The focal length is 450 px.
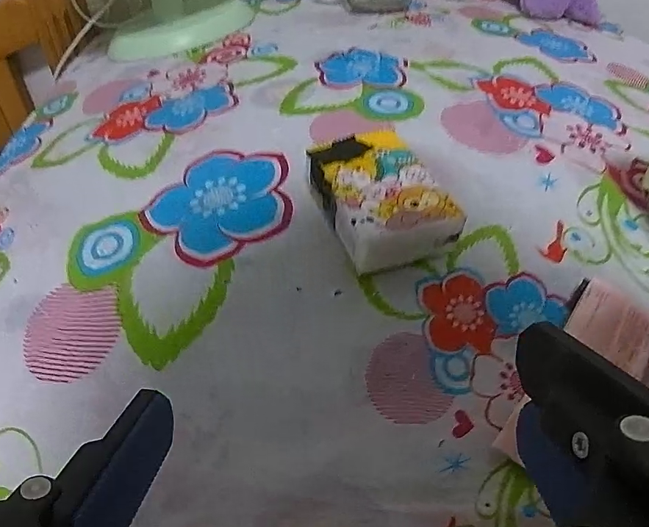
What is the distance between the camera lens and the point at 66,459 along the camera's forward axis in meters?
0.146

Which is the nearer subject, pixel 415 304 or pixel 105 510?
pixel 105 510

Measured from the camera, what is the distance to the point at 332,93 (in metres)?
0.313

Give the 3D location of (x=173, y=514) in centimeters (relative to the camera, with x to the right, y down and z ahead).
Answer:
(-5.3, 8.6, 13.3)

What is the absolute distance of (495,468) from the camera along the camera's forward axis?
13.7 cm

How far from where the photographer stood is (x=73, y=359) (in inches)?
6.99

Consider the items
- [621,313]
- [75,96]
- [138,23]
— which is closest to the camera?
[621,313]

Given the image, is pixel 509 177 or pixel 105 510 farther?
pixel 509 177

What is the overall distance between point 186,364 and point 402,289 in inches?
3.75

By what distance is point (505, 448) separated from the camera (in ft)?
0.449

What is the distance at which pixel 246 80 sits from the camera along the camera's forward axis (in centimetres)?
34.2

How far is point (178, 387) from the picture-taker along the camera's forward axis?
167mm

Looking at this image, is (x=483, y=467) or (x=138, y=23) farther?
(x=138, y=23)

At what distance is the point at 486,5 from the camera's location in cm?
46.7

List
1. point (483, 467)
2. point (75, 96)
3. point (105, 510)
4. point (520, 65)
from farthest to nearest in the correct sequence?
1. point (75, 96)
2. point (520, 65)
3. point (483, 467)
4. point (105, 510)

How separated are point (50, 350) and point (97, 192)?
0.114 m

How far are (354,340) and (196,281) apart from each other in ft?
0.258

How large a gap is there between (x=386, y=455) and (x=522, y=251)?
11.6 cm

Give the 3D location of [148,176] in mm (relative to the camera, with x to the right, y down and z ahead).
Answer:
(-109, -54, 262)

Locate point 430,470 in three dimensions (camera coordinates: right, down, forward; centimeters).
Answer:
(3.5, 7.0, 13.9)

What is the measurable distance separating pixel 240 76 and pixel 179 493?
0.316 m

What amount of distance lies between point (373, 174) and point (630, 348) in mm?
138

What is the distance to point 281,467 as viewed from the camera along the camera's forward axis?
0.144 m
